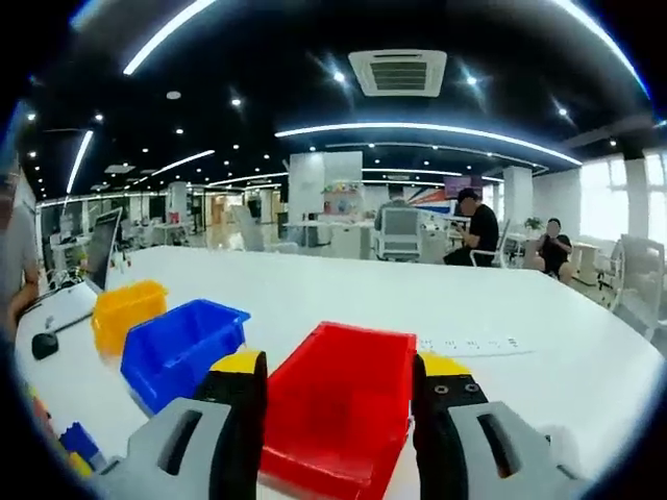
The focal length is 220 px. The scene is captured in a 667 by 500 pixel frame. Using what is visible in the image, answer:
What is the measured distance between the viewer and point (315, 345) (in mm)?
211

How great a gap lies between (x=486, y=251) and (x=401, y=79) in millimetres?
1943

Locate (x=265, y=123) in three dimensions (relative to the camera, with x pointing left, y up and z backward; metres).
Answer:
(1.270, 2.226, -3.191)

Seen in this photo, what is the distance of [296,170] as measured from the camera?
479.0 centimetres

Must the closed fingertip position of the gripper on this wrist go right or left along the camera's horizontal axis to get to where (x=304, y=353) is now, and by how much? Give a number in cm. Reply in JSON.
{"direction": "left", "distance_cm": 4.3}

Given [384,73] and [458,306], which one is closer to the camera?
[458,306]

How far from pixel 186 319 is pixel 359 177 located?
151.67 inches

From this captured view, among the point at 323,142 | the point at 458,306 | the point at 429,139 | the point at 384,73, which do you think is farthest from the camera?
the point at 323,142

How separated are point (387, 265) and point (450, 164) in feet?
16.758

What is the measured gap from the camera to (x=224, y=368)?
7.4cm

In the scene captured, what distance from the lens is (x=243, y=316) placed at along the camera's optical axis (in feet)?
0.833

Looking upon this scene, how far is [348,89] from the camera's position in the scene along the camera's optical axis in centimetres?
230.4

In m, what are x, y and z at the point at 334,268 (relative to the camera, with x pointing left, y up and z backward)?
(0.016, -0.059, -0.773)

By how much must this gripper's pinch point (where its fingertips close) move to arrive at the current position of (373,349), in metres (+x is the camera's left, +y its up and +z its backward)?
(-0.026, -0.048, -0.086)

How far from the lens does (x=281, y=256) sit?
93.8 cm

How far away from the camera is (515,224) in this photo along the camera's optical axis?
399.8 centimetres

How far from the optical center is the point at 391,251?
2.364 m

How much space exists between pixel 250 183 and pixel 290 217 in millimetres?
1200

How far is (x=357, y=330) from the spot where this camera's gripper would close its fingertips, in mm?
110

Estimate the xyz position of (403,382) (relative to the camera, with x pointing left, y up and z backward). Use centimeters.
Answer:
(-5.3, -10.6, -14.9)

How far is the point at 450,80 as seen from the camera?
1.797 metres

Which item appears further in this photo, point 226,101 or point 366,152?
point 366,152

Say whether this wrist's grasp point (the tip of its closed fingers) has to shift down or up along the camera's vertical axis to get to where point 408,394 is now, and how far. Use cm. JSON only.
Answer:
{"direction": "down", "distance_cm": 5.4}

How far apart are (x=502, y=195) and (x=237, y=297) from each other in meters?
6.150

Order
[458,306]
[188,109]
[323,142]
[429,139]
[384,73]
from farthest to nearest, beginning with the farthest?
[323,142]
[429,139]
[188,109]
[384,73]
[458,306]

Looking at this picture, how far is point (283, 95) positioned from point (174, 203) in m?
3.683

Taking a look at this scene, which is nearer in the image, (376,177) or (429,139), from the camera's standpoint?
(429,139)
